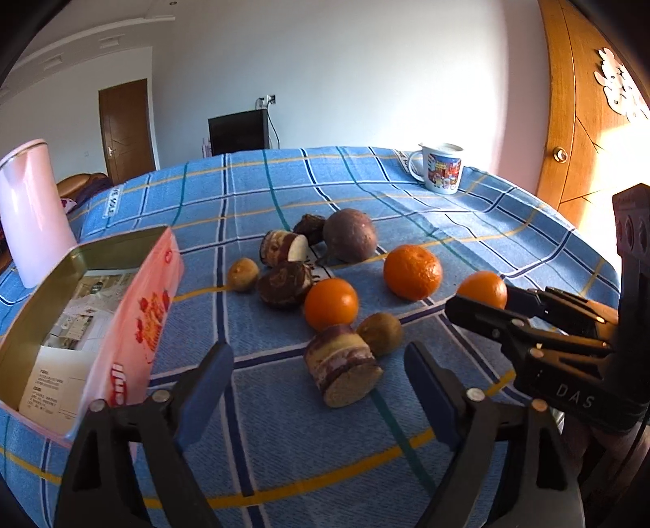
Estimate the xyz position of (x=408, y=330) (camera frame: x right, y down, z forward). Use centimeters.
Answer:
(6.2, 3.6, 16.0)

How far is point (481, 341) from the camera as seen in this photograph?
147 mm

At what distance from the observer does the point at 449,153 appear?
0.375m

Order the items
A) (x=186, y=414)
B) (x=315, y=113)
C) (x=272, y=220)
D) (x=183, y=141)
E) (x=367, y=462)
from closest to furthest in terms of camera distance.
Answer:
1. (x=186, y=414)
2. (x=367, y=462)
3. (x=272, y=220)
4. (x=315, y=113)
5. (x=183, y=141)

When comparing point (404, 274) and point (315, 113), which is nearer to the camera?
point (404, 274)

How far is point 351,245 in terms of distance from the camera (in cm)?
20.1

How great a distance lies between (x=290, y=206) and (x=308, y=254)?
0.424 ft

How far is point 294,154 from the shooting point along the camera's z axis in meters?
0.439

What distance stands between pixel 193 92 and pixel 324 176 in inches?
108.13

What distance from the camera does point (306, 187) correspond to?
0.403 metres

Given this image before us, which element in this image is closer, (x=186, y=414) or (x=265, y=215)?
(x=186, y=414)

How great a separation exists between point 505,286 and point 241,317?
18.2 cm

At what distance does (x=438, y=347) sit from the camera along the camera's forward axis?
0.481 ft

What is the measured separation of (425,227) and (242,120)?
171.9 cm

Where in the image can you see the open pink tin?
[101, 308]

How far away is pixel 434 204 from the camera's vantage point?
37.5cm

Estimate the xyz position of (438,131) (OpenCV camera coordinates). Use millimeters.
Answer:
(583, -707, 946)

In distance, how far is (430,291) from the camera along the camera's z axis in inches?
6.81
